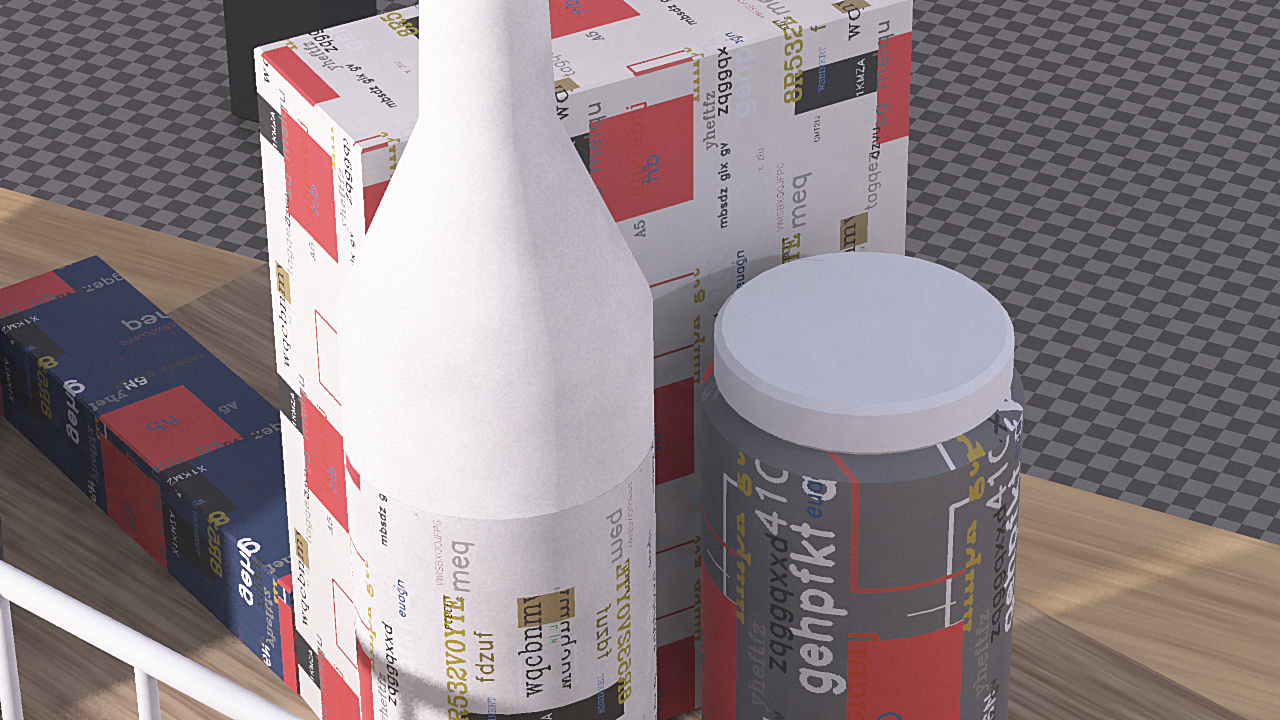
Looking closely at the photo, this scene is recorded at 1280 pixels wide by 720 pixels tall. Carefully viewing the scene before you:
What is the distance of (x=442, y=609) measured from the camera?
93.3 centimetres

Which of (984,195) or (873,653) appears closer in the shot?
(873,653)

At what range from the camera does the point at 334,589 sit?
1.051m

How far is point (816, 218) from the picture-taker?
1.029 metres

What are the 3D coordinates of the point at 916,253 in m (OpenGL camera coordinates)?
(0.191, 0.074, -2.677)

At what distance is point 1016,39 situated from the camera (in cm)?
293.8

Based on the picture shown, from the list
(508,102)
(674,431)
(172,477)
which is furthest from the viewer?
(172,477)

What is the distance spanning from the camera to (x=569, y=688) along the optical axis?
948 millimetres

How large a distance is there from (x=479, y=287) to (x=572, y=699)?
0.385ft

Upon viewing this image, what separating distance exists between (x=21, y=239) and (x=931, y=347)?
0.446m

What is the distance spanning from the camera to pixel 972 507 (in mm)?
977

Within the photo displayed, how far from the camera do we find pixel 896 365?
3.180ft

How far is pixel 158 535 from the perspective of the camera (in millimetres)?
1149

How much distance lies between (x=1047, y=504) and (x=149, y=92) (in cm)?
178.6

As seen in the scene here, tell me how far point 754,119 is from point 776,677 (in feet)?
0.474

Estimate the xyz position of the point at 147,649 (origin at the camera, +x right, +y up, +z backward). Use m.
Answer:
(-0.116, -0.068, -0.911)

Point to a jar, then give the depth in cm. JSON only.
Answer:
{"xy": [859, 495], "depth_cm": 96.3}

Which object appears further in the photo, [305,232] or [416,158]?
[305,232]
